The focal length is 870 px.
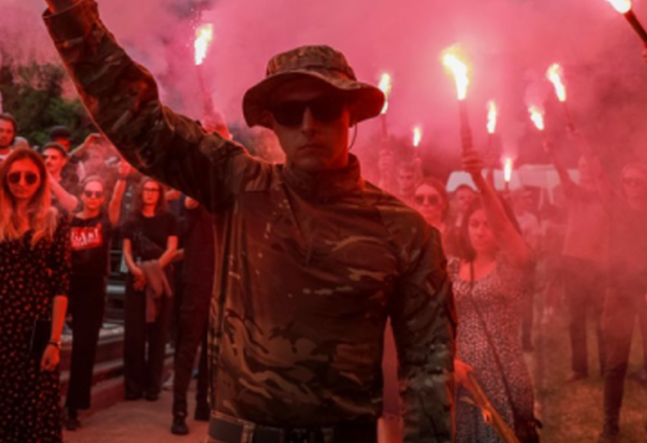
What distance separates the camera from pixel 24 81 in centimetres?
1733

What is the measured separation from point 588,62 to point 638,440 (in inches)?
432

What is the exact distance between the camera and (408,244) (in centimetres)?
260

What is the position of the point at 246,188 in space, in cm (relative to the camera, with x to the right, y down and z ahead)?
(-23, -10, 259)

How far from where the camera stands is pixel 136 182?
933 centimetres

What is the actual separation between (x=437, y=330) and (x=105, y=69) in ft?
3.94

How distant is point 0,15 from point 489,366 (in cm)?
817

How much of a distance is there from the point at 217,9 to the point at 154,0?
1.22 m

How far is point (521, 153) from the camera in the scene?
23952 mm

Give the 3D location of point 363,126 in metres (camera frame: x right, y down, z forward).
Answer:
(0.65, -1.59, 14.68)

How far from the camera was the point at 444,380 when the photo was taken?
2552mm

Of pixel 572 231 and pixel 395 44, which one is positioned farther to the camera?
pixel 395 44

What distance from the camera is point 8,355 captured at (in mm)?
4835

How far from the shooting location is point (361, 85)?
2.57 metres

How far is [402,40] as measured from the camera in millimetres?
11839

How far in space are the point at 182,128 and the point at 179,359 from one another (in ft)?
18.3

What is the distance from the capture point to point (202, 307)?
817 cm

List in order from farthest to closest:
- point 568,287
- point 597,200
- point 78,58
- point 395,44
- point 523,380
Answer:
point 395,44, point 568,287, point 597,200, point 523,380, point 78,58

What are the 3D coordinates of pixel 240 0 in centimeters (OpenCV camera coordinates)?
(-109, -290, 1127)

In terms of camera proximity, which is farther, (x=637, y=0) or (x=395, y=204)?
(x=637, y=0)

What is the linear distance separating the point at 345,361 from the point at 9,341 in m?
3.05

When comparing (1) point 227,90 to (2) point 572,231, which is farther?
(1) point 227,90

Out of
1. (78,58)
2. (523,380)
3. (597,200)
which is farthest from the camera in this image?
(597,200)
